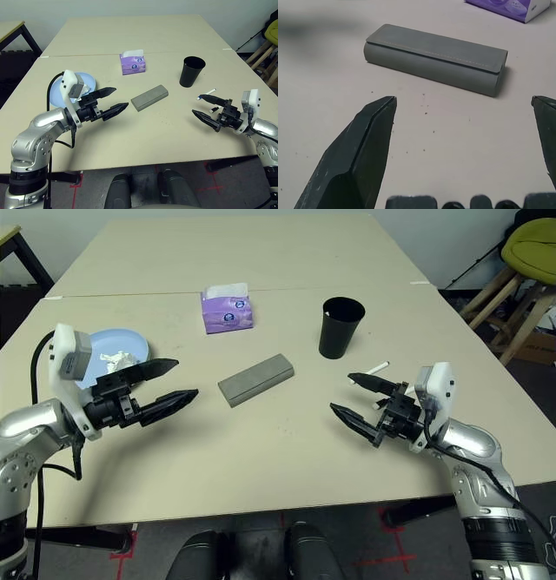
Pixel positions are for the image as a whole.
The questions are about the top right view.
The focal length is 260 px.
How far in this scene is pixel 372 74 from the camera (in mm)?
283

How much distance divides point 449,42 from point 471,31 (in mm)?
92

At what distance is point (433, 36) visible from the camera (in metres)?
0.290

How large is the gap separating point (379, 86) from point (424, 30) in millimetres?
129

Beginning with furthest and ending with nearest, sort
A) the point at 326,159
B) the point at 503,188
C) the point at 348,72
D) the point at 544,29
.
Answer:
the point at 544,29 > the point at 348,72 > the point at 503,188 > the point at 326,159

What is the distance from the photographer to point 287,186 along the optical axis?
7.39 inches

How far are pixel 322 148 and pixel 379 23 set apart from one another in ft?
0.725

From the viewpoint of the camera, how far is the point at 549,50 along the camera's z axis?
317 mm

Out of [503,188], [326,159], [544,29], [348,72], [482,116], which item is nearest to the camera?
[326,159]

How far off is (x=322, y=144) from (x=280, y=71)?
0.120 m

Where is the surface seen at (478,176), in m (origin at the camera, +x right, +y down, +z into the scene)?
(0.045, 0.052, 0.191)

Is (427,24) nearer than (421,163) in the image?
No

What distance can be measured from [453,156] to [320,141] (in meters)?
0.106

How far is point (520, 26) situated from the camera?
14.38 inches

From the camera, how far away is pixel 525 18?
0.362 metres

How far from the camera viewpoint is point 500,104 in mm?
246

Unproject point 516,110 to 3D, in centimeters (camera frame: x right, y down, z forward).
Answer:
(9.3, 0.5, 24.0)

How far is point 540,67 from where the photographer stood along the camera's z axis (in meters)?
0.290

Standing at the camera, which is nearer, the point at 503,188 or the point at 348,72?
the point at 503,188

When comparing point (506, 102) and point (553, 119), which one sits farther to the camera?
point (506, 102)

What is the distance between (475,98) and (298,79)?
0.179 metres

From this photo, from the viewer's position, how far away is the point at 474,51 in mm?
265

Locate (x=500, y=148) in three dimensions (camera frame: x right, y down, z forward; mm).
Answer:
(67, 35, 209)
